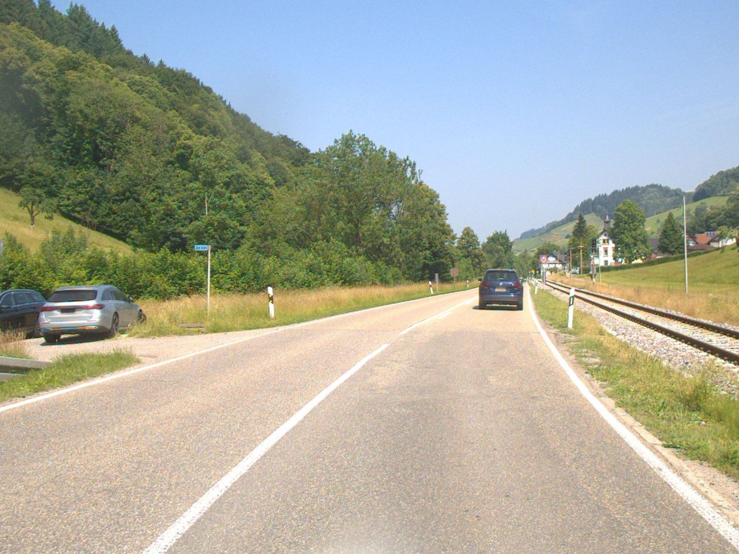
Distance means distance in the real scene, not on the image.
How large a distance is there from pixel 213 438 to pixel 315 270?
63.4 metres

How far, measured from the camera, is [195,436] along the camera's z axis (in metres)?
7.55

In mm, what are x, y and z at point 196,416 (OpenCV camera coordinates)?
(-1883, 1452, 8480)

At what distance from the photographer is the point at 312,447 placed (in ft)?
23.0

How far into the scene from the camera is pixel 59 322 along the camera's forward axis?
2085 centimetres

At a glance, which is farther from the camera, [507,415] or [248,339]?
[248,339]

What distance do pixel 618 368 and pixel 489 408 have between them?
4146 millimetres

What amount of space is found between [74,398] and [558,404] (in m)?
5.96

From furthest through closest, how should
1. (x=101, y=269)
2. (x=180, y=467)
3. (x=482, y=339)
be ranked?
1. (x=101, y=269)
2. (x=482, y=339)
3. (x=180, y=467)

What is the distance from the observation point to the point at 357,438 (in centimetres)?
738

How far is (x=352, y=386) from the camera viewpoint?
1084cm

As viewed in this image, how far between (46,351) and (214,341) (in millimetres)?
5634

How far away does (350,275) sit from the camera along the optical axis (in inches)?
2949

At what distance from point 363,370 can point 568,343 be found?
6431 millimetres

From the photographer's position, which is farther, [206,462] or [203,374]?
[203,374]

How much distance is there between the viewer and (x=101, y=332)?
21.0 metres

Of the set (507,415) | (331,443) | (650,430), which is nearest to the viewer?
(331,443)

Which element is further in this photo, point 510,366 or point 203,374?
point 510,366

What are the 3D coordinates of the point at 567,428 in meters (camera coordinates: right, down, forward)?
(2.05, 1.49, 7.93)

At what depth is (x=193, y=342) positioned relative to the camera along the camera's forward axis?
1920 centimetres

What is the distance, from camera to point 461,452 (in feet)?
22.6

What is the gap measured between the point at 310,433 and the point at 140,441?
1.60m

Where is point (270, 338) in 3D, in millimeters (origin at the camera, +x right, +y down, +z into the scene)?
(-2383, 1422, 18677)
